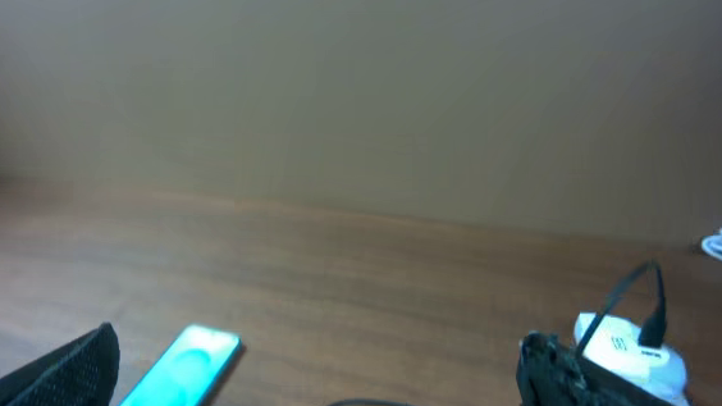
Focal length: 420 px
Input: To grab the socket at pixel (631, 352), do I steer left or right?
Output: right
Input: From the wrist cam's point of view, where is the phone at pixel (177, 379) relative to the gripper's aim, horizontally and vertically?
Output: 13.5 cm left, 24.4 cm down
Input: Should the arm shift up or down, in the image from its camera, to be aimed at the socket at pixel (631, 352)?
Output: down
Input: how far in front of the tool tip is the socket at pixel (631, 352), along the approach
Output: 18.2 cm
